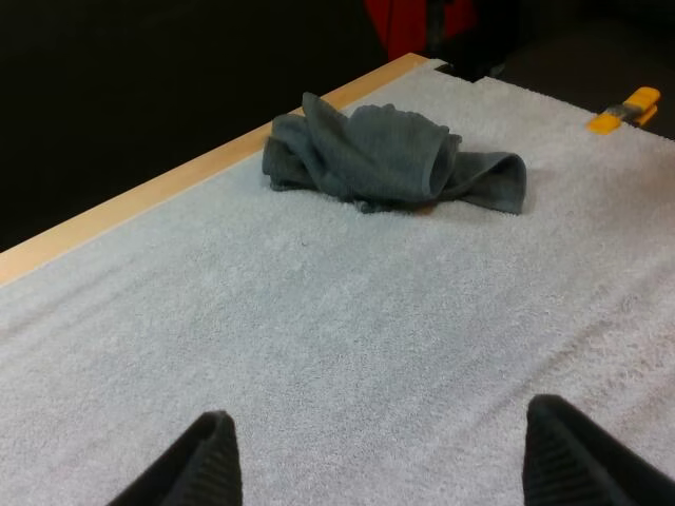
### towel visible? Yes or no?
Yes.

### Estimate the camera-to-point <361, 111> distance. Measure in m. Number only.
0.696

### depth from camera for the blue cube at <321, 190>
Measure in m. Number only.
Not in frame.

